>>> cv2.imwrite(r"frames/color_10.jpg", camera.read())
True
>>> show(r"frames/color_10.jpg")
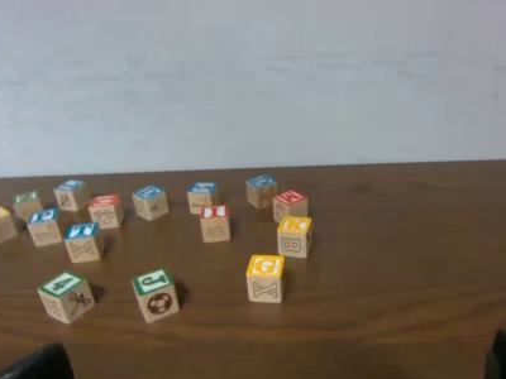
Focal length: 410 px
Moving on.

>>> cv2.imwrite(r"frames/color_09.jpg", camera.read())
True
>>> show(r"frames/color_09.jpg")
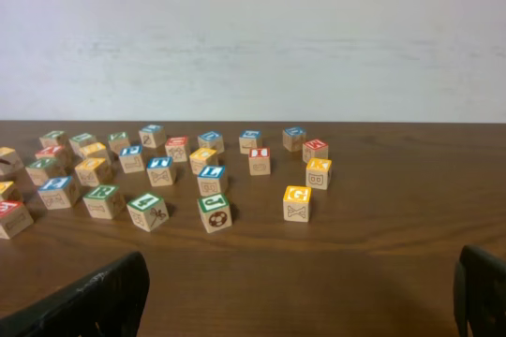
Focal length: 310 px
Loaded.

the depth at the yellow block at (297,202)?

347mm or so.

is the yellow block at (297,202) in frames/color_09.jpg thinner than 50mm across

yep

